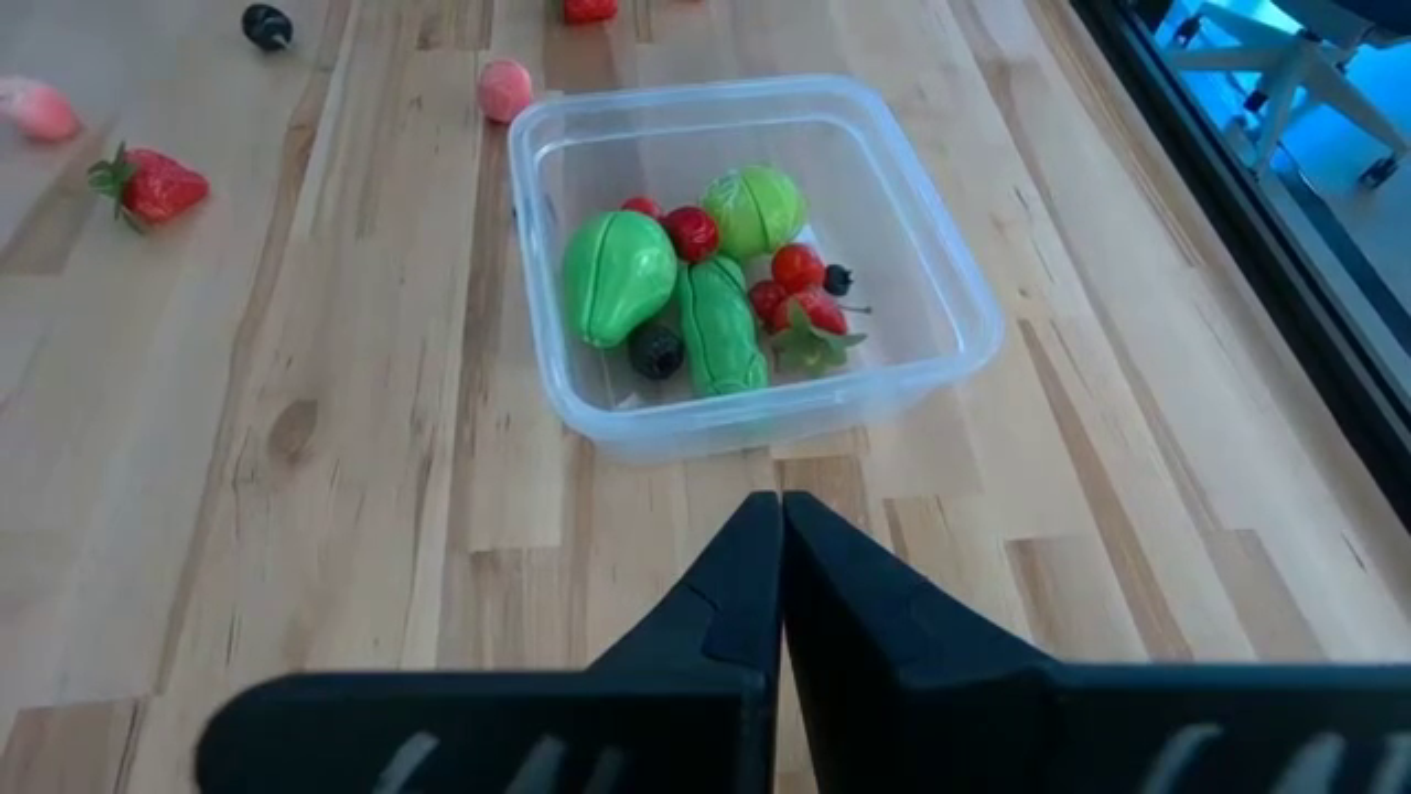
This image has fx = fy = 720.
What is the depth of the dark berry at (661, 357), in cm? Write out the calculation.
Real size ≈ 2.4 cm
Edges: (637, 333), (676, 372)
Size in the image = sqrt((676 - 637)^2 + (372 - 333)^2) = 55 px
Depth = focal length * real size / size in the image = 720 * 2.4 / 55 = 31.4 cm
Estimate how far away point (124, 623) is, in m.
0.252
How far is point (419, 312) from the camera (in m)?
0.331
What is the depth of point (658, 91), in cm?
32.3
